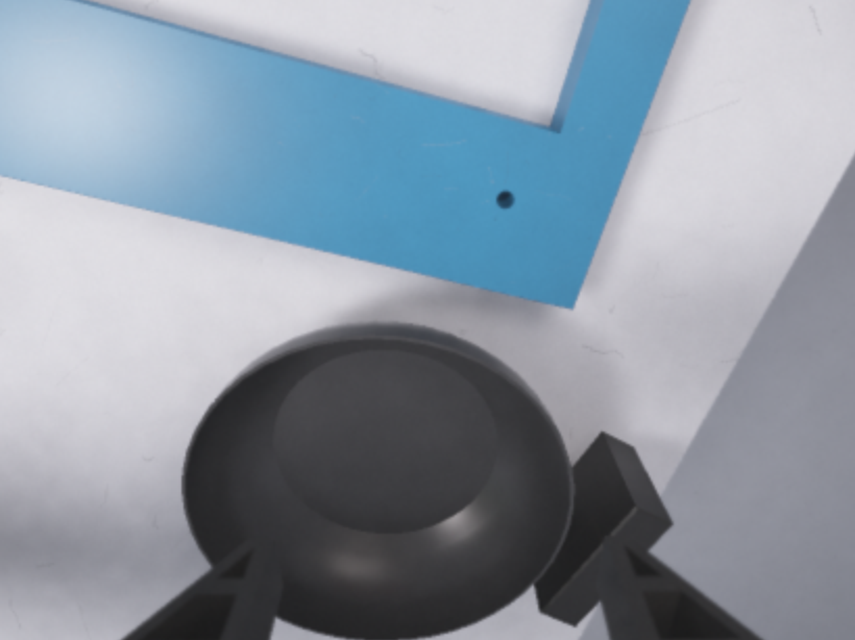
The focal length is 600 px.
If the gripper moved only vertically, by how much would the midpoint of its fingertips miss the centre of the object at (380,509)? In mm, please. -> 61
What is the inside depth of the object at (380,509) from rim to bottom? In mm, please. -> 32
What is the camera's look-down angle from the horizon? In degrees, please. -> 65
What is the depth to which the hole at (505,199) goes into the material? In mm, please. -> 10
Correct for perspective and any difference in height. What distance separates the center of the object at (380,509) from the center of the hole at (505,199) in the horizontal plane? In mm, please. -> 103
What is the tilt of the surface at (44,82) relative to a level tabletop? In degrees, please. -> 0
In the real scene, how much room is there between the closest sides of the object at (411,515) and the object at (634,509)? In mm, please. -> 6
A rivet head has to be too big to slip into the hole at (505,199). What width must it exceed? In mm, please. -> 5
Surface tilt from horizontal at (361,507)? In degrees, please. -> 0
